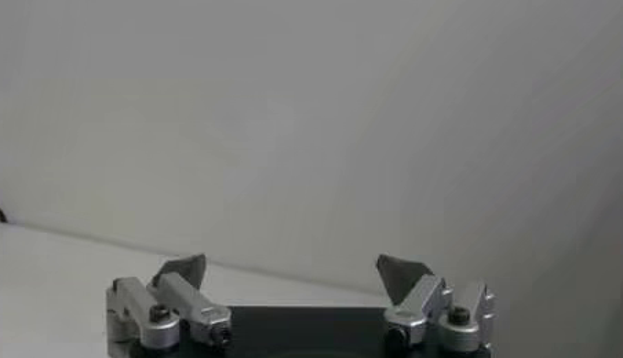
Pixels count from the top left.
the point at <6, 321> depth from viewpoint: 38.4cm
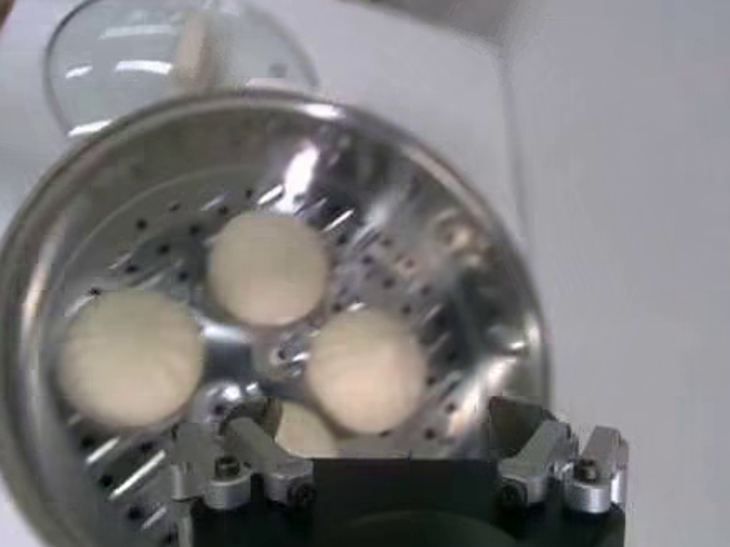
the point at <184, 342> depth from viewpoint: 31.6cm
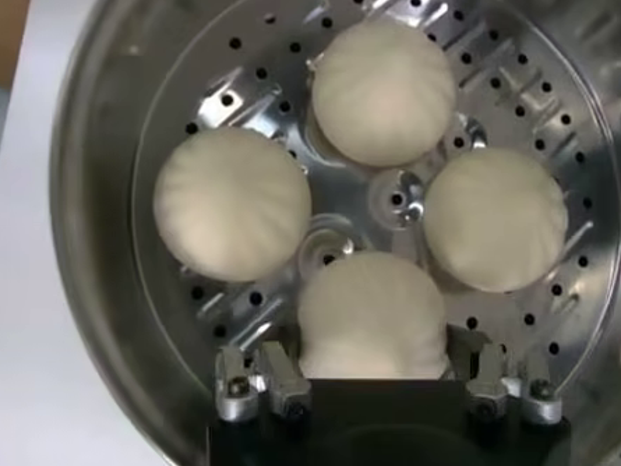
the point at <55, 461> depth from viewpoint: 37.3cm
